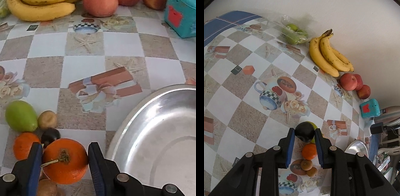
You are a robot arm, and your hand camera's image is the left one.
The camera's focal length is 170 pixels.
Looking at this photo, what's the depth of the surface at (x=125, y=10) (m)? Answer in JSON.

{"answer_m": 0.335}

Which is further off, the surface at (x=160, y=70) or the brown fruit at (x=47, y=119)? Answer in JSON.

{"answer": "surface at (x=160, y=70)"}

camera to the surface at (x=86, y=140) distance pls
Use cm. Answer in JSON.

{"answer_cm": 19.8}

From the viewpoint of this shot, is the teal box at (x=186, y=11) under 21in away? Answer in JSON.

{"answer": true}

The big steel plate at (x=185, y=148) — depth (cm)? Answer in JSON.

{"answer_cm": 19.2}

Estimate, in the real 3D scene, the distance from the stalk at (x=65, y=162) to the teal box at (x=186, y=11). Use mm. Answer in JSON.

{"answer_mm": 308}

